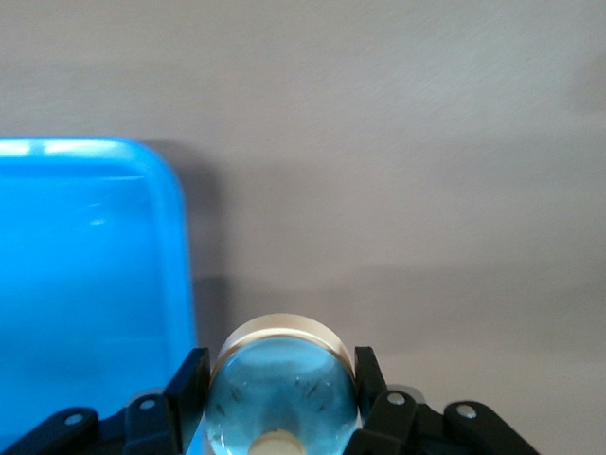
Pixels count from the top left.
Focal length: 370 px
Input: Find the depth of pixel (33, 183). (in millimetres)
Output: 226 millimetres.
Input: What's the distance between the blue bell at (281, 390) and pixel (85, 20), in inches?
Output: 8.9 inches.
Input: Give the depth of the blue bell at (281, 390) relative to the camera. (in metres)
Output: 0.125 metres.
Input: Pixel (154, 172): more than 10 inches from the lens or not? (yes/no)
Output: No.
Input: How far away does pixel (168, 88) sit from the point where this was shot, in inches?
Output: 8.5 inches.
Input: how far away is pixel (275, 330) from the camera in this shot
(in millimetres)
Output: 141 millimetres.
